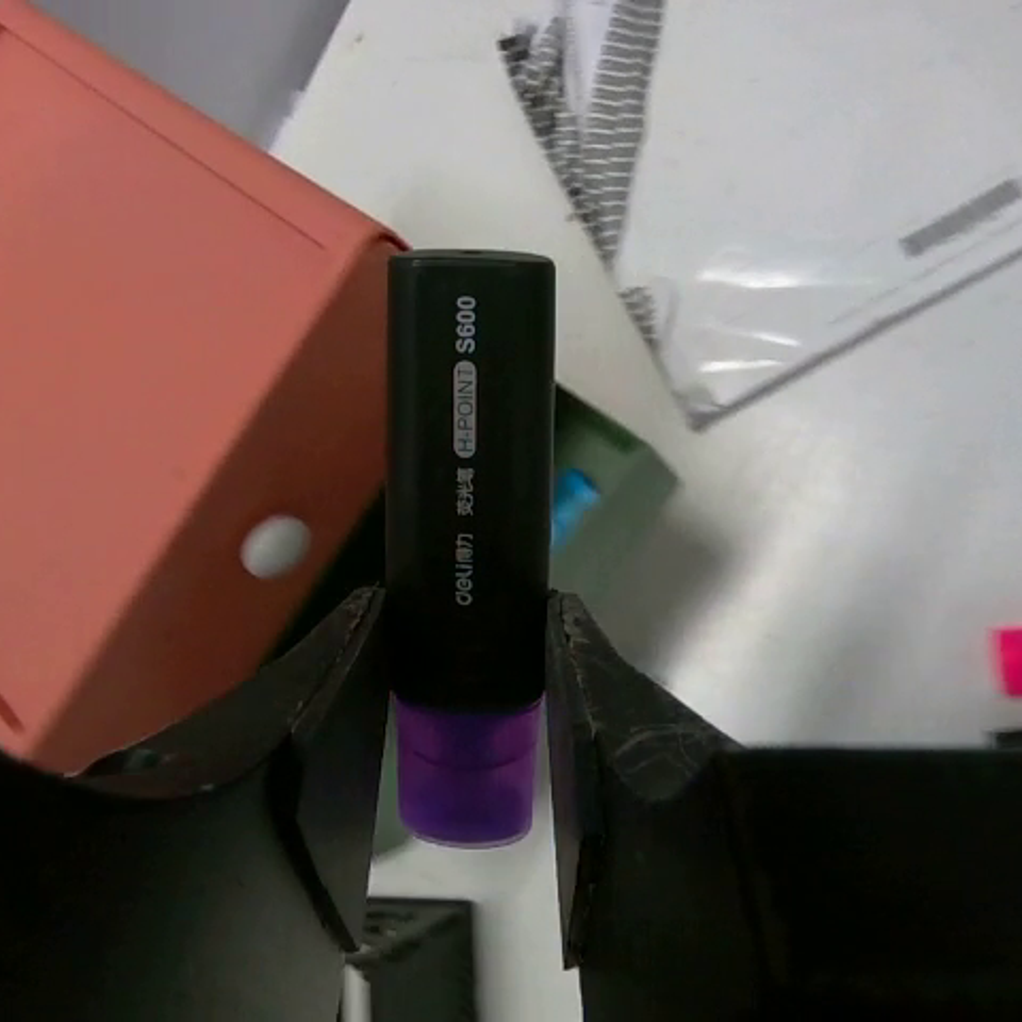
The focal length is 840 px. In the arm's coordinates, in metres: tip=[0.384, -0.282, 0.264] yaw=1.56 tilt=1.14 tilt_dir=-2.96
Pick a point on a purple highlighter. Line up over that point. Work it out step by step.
Purple highlighter: pixel (467, 469)
Spot straight below the gripper: (469, 613)
Offset right in the image ≈ 0.011 m
Offset up in the image ≈ 0.018 m
Image right, in the arm's axes = (cos(yaw), sin(yaw)) = (cos(1.56), sin(1.56)) = (0.011, 1.000)
Image up, in the arm's axes = (-sin(yaw), cos(yaw)) = (-1.000, 0.011)
Move = offset right × image right + offset up × image up = 0.011 × (0.011, 1.000) + 0.018 × (-1.000, 0.011) = (-0.018, 0.011) m
Target = tip + move = (0.384, -0.282) + (-0.018, 0.011) = (0.366, -0.271) m
Distance to move = √((-0.018)² + 0.011²) = 0.021 m
Lined up before moving (within 0.02 m)? 0.021 ≥ 0.02, so no
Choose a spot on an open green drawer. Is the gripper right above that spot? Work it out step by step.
Open green drawer: pixel (612, 495)
Spot straight below the gripper: (469, 613)
Offset right in the image ≈ -0.002 m
Offset up in the image ≈ 0.047 m
Image right, in the arm's axes = (cos(yaw), sin(yaw)) = (cos(1.56), sin(1.56)) = (0.011, 1.000)
Image up, in the arm's axes = (-sin(yaw), cos(yaw)) = (-1.000, 0.011)
Move = offset right × image right + offset up × image up = -0.002 × (0.011, 1.000) + 0.047 × (-1.000, 0.011) = (-0.047, -0.001) m
Target = tip + move = (0.384, -0.282) + (-0.047, -0.001) = (0.337, -0.283) m
Distance to move = √((-0.047)² + (-0.001)²) = 0.047 m
Lined up (within 0.02 m)? 0.047 ≥ 0.02, so no
